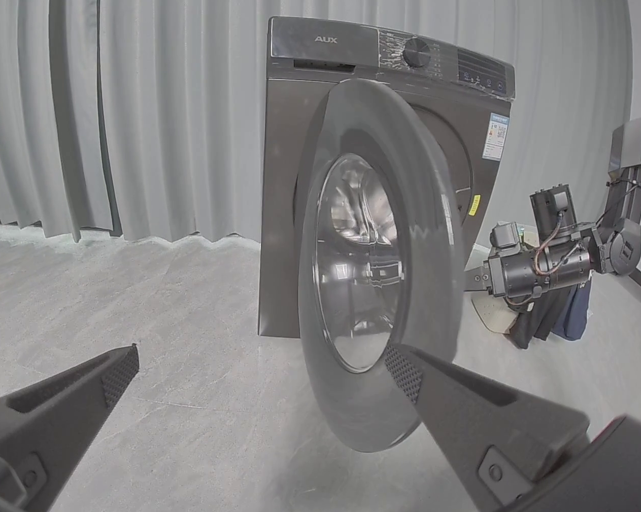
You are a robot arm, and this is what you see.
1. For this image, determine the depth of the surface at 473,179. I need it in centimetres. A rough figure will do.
The depth is 62 centimetres.
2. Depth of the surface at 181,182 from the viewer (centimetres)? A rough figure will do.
Looks like 104 centimetres.
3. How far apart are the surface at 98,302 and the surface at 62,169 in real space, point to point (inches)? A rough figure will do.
Looks like 24 inches.
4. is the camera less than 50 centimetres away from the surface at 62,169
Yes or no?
No.
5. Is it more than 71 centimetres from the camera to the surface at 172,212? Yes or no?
Yes.
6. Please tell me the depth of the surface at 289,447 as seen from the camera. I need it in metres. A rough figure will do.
Looks like 0.55 metres.
